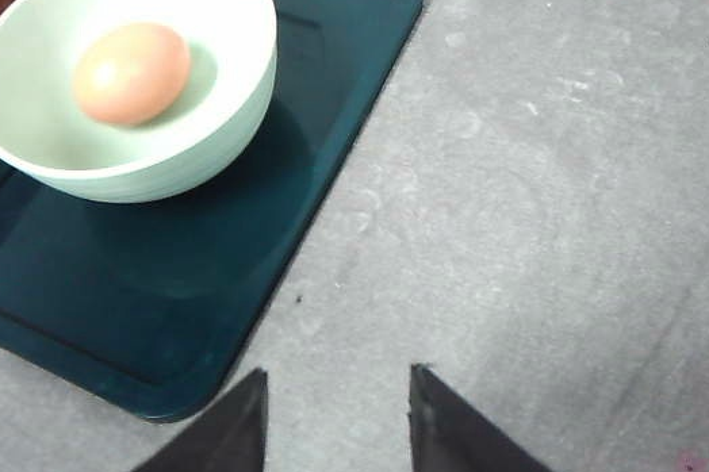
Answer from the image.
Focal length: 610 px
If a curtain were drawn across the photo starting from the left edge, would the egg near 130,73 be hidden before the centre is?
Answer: Yes
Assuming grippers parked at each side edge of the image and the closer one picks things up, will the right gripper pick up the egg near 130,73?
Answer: No
